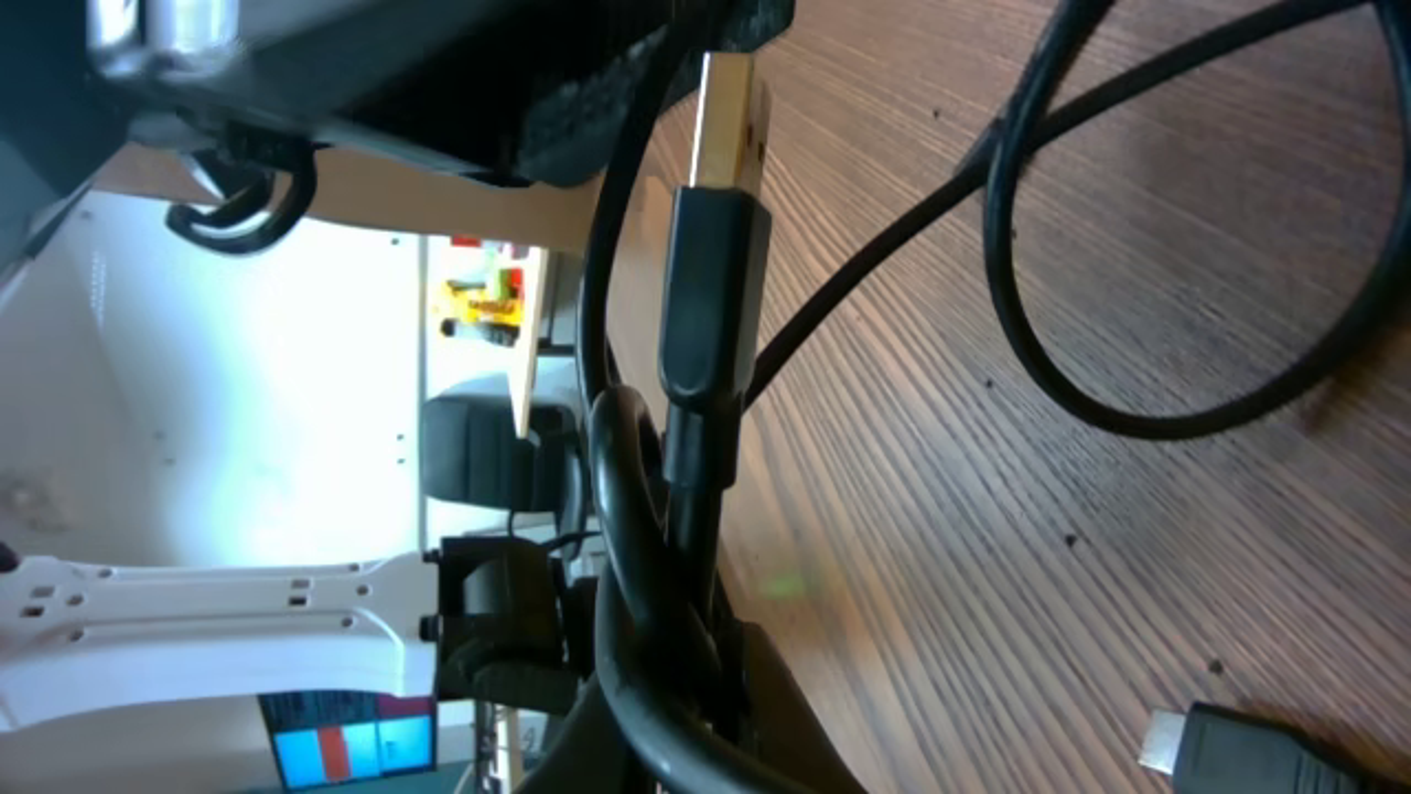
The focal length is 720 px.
Give me the depth of the gold plug at pixel [733, 111]. Use cm. Just the number.
=> 8.5
Longest visible extent of the gold plug at pixel [733, 111]? Use cm. Just the number.
=> 1.7
